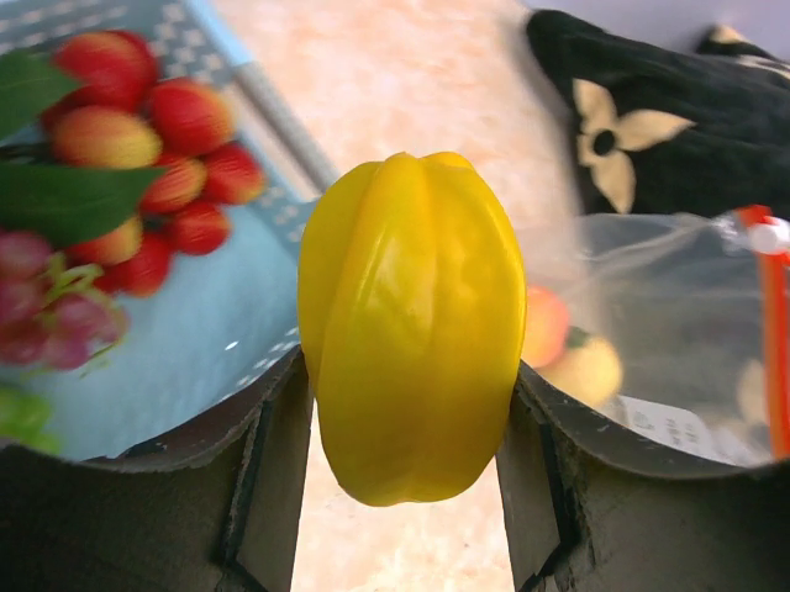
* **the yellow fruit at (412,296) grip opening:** 5 cm
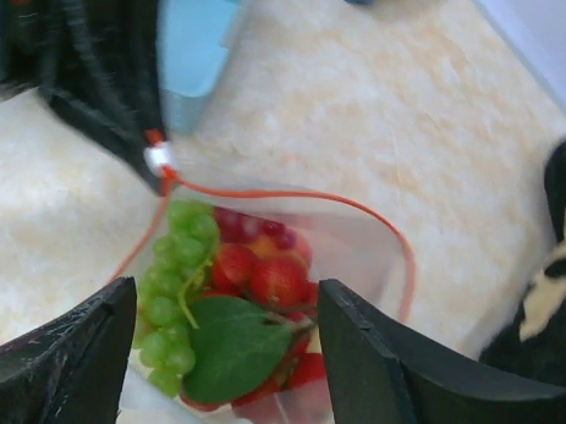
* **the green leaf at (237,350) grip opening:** 6 cm
